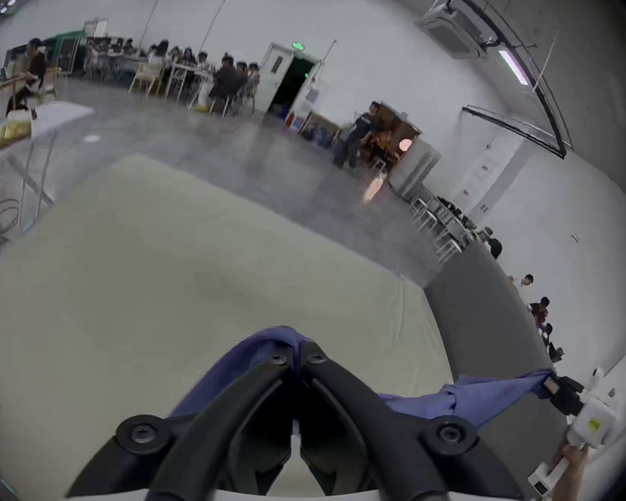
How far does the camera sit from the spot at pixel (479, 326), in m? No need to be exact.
0.89 meters.
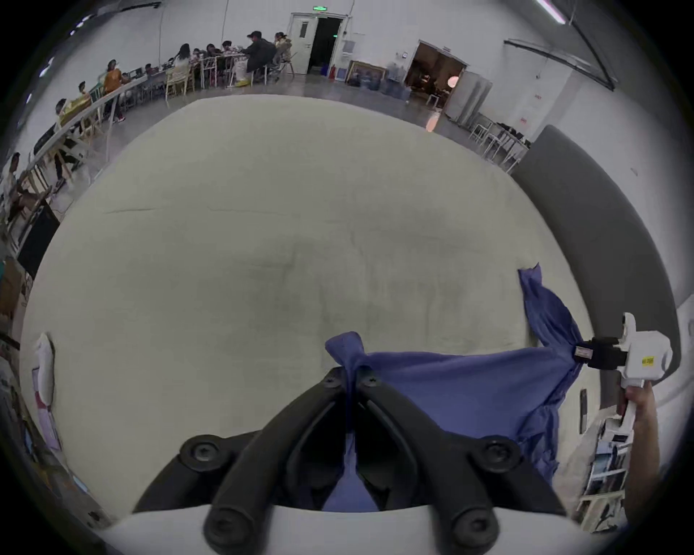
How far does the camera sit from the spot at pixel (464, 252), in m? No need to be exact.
0.39 meters.
